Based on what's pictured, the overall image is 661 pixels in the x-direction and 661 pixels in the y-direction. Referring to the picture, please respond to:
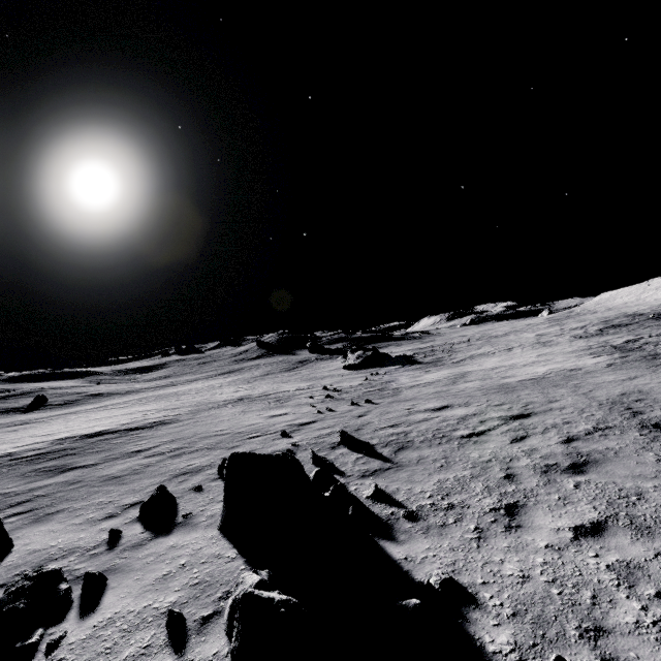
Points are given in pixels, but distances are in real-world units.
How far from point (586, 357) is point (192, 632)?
76.4 ft

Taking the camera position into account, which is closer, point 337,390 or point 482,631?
point 482,631

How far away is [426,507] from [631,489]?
347 centimetres

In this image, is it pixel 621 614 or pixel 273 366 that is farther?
pixel 273 366

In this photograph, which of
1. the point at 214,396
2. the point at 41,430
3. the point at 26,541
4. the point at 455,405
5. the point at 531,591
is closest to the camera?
the point at 531,591

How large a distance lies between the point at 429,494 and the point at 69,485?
10.7 metres

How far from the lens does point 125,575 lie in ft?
17.0

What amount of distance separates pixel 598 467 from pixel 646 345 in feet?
65.7

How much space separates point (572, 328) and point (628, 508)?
141 feet

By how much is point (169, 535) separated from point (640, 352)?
2393 centimetres

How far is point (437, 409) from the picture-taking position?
13.2m

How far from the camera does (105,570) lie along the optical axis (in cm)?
539

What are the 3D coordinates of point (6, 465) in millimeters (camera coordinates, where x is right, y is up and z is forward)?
(-13762, -5728, 14047)

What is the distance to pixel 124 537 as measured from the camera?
643 centimetres

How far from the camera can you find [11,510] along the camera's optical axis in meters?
8.71

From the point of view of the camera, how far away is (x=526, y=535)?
4820mm

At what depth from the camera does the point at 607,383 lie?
13.1 metres

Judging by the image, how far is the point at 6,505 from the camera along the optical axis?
917 centimetres

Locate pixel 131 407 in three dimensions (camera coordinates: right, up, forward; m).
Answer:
(-17.24, -6.67, 28.66)

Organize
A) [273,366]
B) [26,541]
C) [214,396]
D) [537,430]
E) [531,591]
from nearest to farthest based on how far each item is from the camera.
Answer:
[531,591]
[26,541]
[537,430]
[214,396]
[273,366]

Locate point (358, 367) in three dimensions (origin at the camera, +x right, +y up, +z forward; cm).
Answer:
(331, -427, 3847)

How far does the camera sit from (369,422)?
12.7m

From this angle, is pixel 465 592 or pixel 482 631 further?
pixel 465 592
